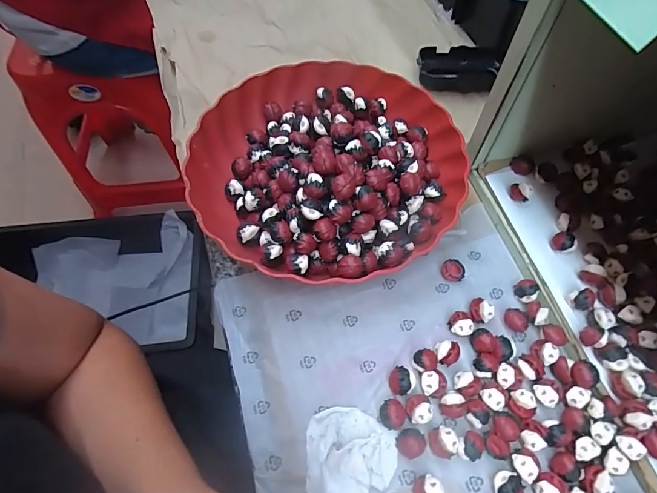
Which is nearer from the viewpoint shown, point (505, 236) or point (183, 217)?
point (505, 236)

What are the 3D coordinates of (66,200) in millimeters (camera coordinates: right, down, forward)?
(-1007, -177, 1577)

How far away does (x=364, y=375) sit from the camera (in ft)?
0.96

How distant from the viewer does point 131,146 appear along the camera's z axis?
1.38 m

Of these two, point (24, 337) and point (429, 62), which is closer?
point (24, 337)

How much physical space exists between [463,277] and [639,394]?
146 millimetres

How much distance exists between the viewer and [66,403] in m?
0.27

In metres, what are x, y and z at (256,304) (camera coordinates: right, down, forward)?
(-0.059, 0.048, 0.327)

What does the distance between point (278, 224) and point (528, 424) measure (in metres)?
0.24

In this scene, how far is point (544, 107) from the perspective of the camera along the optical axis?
0.32 metres

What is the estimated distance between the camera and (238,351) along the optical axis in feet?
1.02

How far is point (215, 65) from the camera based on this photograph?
50.1cm

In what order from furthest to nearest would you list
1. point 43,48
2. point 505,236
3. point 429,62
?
point 43,48, point 429,62, point 505,236

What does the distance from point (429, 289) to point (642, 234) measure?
193 mm

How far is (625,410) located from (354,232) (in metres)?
0.23

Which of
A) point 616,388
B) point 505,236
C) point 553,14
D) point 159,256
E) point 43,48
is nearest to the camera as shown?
point 553,14

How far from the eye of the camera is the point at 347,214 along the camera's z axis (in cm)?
29.7

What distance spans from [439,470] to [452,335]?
97mm

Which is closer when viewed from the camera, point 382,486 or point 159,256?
point 382,486

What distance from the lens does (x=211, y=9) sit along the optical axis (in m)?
0.49

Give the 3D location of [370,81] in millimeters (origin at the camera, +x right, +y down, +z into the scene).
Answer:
(45, -169, 392)

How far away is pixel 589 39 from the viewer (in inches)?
10.42

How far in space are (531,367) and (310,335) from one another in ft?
0.56
